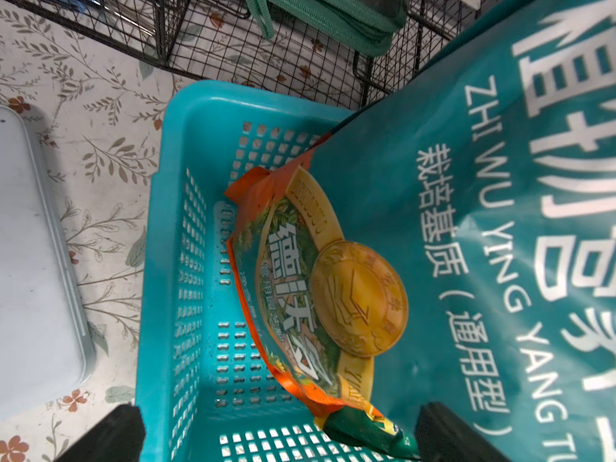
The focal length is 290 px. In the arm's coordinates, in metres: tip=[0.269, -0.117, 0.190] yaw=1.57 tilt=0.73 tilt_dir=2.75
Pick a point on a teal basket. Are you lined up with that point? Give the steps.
Teal basket: at (237, 450)
Spot straight below the gripper: (211, 350)
Error right in the picture: about 0.019 m
Error up in the picture: about -0.068 m
Picture right, in the arm's axes = (cos(yaw), sin(yaw)) = (cos(1.57), sin(1.57)) = (0.001, 1.000)
Picture up, in the arm's axes = (-sin(yaw), cos(yaw)) = (-1.000, 0.001)
Move = error right * picture right + error up * picture up = 0.019 * (0.001, 1.000) + (-0.068) * (-1.000, 0.001) = (0.068, 0.019) m
New position = tip + move = (0.269, -0.117) + (0.068, 0.019) = (0.337, -0.098) m
Distance to move = sqrt(0.068^2 + 0.019^2) = 0.071 m
Lined up (within 0.02 m)? 0.071 >= 0.02, so no
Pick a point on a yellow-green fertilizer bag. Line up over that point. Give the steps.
Yellow-green fertilizer bag: at (463, 256)
Spot straight below the gripper: (211, 350)
Error right in the picture: about 0.064 m
Error up in the picture: about 0.049 m
Picture right, in the arm's axes = (cos(yaw), sin(yaw)) = (cos(1.57), sin(1.57)) = (0.001, 1.000)
Picture up, in the arm's axes = (-sin(yaw), cos(yaw)) = (-1.000, 0.001)
Move = error right * picture right + error up * picture up = 0.064 * (0.001, 1.000) + 0.049 * (-1.000, 0.001) = (-0.049, 0.064) m
New position = tip + move = (0.269, -0.117) + (-0.049, 0.064) = (0.220, -0.053) m
Distance to move = sqrt((-0.049)^2 + 0.064^2) = 0.081 m
Lined up before moving (within 0.02 m)? 0.081 >= 0.02, so no
